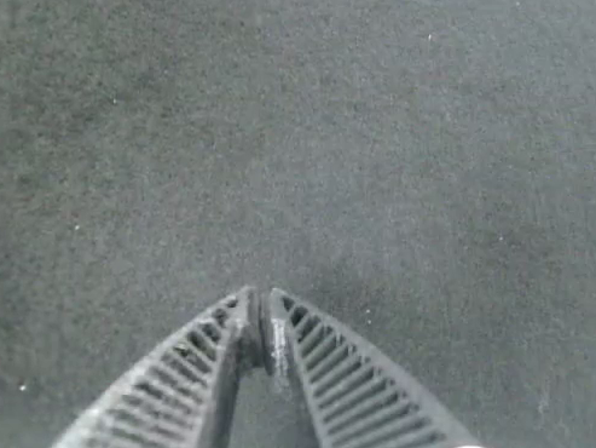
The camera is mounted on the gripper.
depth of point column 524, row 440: 17.0 centimetres
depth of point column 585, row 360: 18.3 centimetres
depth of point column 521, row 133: 21.2 centimetres
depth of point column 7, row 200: 17.3 centimetres
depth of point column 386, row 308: 17.9 centimetres
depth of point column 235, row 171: 18.8 centimetres
